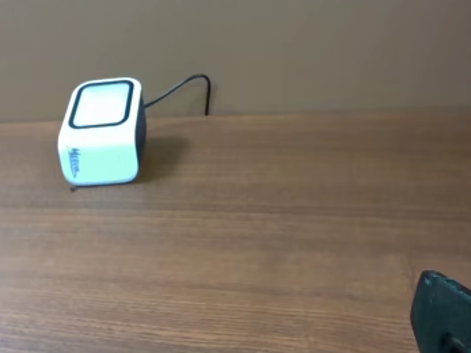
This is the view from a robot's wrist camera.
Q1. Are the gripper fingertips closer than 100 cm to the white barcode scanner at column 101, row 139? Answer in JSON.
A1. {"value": true}

